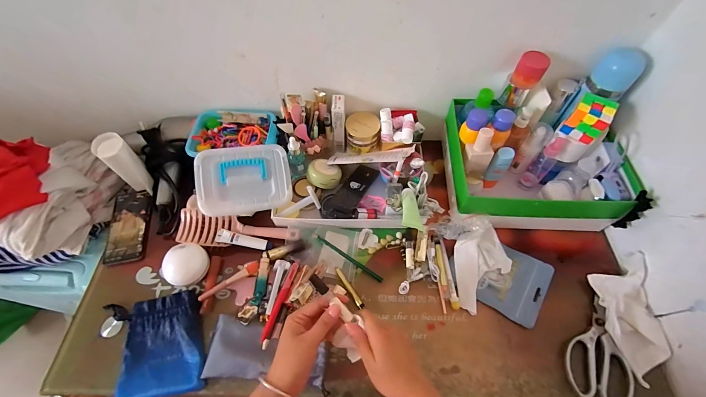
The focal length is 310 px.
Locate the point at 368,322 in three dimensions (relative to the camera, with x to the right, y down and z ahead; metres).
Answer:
(0.022, 0.164, 0.405)

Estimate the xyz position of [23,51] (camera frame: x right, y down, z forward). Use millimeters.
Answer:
(-916, -408, 856)

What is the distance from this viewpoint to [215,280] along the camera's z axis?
0.554m

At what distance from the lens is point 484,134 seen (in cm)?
53.3

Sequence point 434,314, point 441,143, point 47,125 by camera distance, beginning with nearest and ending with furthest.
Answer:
point 434,314
point 441,143
point 47,125

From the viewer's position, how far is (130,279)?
0.563 m

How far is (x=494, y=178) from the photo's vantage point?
0.611 m

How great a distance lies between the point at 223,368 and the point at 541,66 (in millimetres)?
711

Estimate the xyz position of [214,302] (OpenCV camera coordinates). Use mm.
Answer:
(-247, 185, 548)

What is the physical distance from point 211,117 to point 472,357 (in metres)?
0.682

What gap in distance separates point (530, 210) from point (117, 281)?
0.747 meters

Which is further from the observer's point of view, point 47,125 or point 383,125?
point 47,125

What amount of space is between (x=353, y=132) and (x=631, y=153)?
50.0 centimetres

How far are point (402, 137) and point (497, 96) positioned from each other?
0.199 m

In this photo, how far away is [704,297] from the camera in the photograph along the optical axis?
42.4cm

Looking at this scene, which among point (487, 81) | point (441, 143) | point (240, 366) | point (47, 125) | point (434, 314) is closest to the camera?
point (240, 366)

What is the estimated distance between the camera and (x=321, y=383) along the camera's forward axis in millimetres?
468

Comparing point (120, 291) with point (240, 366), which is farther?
point (120, 291)

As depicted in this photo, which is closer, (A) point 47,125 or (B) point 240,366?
(B) point 240,366

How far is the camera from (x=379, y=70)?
24.52 inches

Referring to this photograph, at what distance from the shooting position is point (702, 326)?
426 millimetres

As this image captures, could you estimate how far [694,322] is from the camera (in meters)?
0.437

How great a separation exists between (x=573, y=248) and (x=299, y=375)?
21.98 inches
